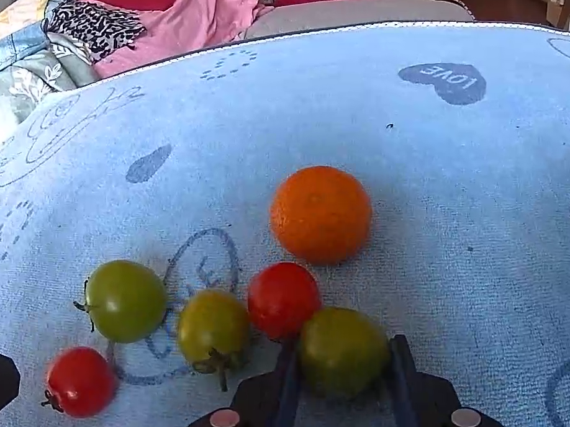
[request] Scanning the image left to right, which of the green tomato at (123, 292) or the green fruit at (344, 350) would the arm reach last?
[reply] the green fruit
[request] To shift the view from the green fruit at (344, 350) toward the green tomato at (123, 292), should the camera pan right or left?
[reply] left
